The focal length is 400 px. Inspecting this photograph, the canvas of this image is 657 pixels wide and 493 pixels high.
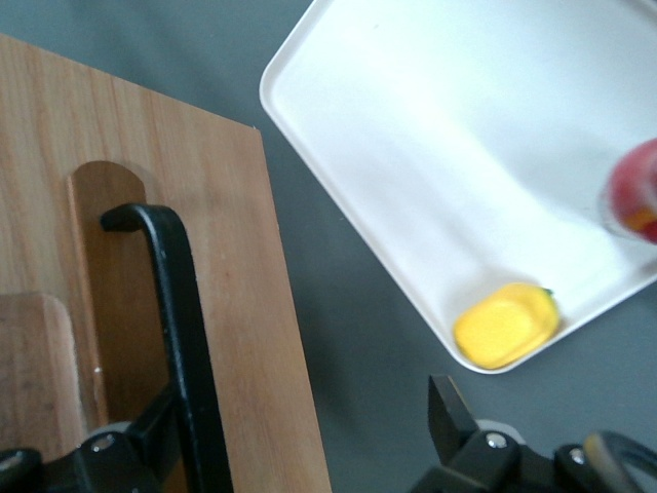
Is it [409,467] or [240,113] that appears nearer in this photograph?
[409,467]

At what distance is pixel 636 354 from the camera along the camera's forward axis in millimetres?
282

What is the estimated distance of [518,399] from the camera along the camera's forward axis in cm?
32.3

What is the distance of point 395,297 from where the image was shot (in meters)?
0.377

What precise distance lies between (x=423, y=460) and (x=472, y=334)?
148 millimetres

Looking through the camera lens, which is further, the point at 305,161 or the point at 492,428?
the point at 305,161

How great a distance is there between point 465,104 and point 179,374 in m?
0.314

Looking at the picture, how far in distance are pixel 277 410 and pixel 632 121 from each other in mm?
306

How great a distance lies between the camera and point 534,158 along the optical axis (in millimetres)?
311

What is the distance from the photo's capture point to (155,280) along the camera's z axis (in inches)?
4.88

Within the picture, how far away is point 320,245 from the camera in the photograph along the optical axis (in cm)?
41.8

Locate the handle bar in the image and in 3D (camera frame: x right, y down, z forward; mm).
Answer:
(185, 329), at (-46, 25, 122)

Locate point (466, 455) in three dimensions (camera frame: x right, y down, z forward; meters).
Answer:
(0.031, 0.048, 0.090)

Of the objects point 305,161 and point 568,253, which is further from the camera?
point 305,161

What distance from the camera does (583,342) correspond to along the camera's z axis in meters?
0.299

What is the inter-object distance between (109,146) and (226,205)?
0.061 metres

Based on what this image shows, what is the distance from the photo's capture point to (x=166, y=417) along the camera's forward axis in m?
0.116

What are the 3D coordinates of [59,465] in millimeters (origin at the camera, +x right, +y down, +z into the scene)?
(-67, 53, 96)
